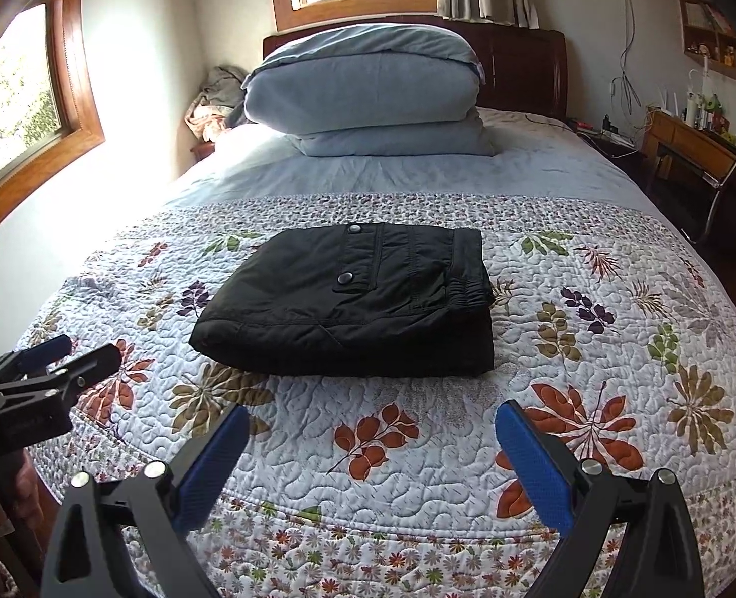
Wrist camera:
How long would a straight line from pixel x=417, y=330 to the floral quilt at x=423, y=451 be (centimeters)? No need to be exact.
11 cm
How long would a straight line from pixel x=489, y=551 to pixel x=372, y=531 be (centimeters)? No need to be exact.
10 cm
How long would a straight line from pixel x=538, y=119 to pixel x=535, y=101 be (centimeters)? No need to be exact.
22 cm
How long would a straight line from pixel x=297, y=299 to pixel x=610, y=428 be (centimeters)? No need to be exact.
36 cm
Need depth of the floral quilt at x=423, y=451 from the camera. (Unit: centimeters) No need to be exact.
25 cm
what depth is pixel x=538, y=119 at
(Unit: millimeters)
1192 mm
